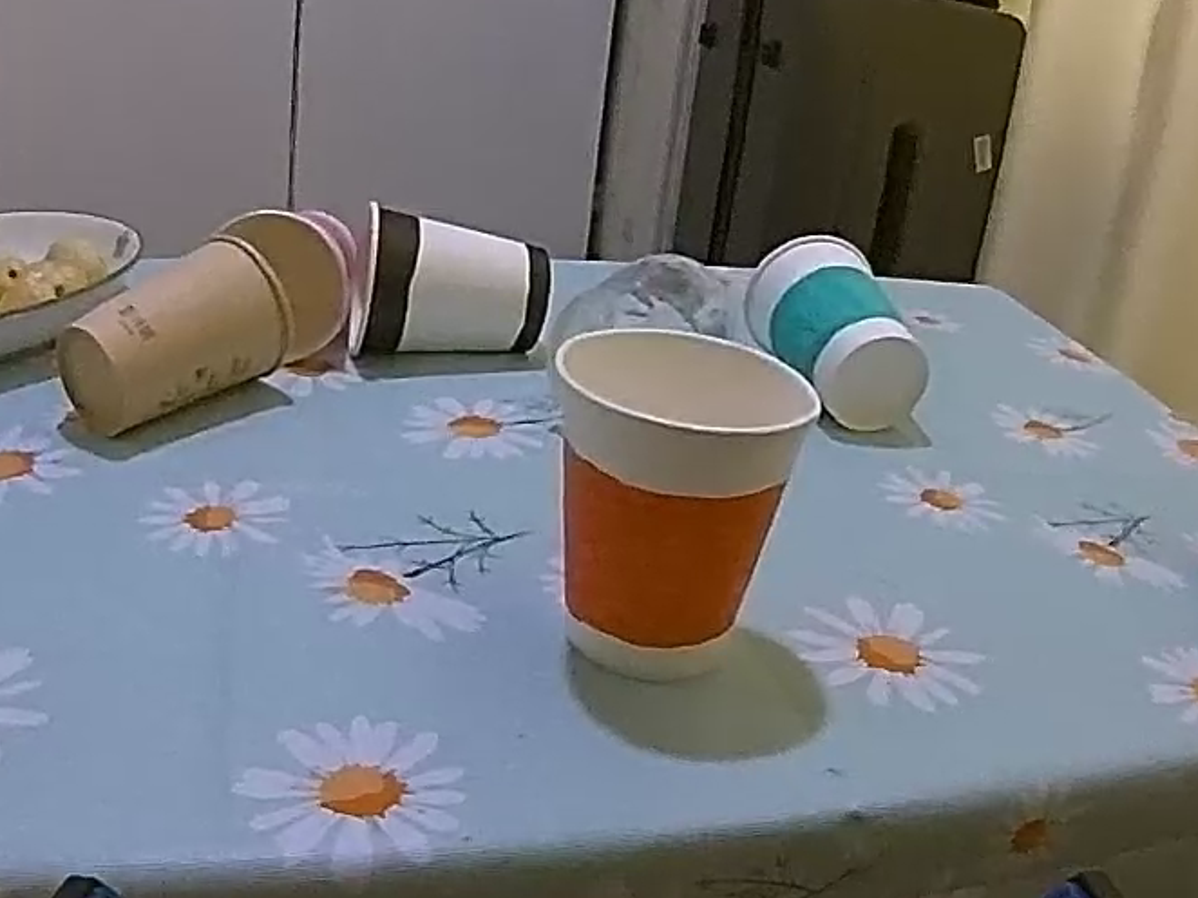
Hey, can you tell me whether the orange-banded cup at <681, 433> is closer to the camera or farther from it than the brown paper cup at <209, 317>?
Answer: Closer.
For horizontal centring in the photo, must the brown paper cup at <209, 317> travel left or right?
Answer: Right.
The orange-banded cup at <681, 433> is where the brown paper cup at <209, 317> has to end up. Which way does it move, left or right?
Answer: Right.
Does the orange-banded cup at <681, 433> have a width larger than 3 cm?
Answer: Yes.
